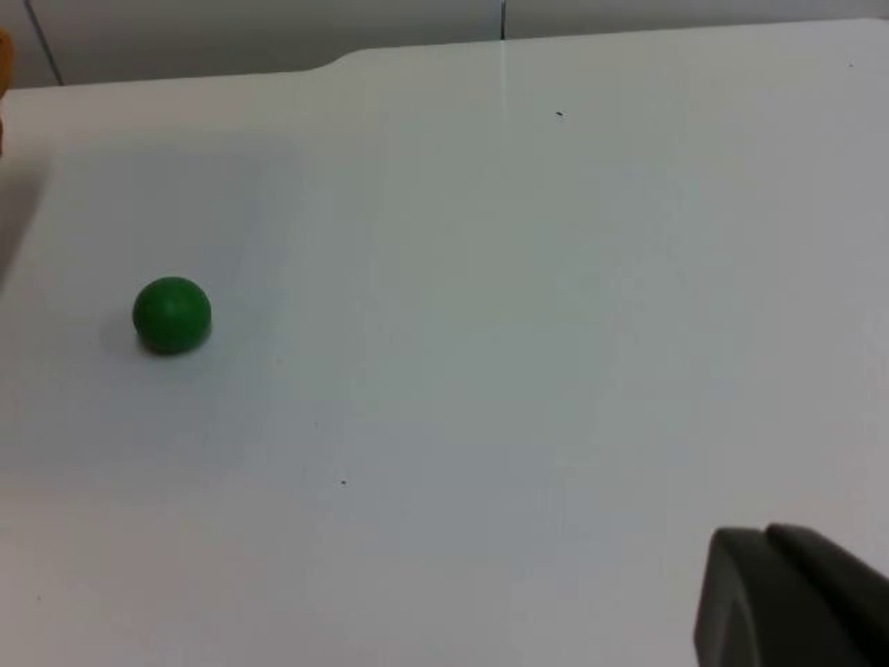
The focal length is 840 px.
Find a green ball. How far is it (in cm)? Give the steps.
Pixel: (171, 311)
Endpoints: (171, 277), (171, 353)
Apparent size = 353 - 277 = 76 px
Actual size ≈ 4.5 cm
Depth = focal length × actual size / apparent size = 840 × 4.5 / 76 = 49.7 cm
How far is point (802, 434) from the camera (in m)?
0.467
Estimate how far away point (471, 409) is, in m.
0.483
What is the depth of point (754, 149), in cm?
63.8
